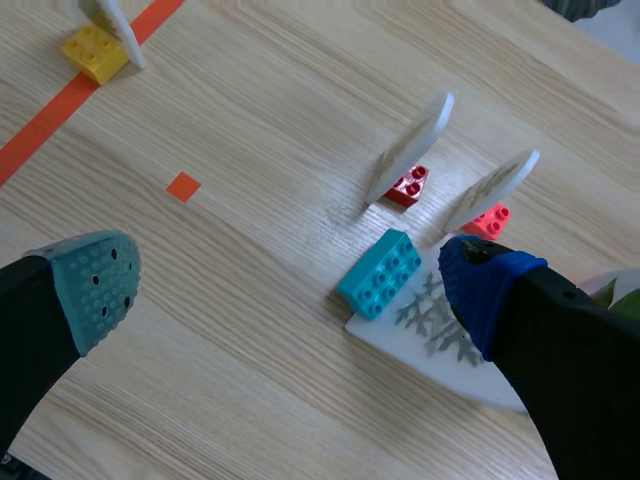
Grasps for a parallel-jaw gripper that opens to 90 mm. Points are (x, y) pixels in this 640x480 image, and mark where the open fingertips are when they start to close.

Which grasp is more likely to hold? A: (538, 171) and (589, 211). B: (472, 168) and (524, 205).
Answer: B

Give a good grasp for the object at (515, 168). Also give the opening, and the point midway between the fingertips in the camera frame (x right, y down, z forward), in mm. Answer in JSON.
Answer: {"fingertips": [[485, 172], [516, 195]], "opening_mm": 28, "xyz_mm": [130, -40, 288]}

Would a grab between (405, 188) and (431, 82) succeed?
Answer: Yes

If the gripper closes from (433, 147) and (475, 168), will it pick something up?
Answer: No

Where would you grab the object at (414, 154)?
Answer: [[400, 128], [442, 149]]

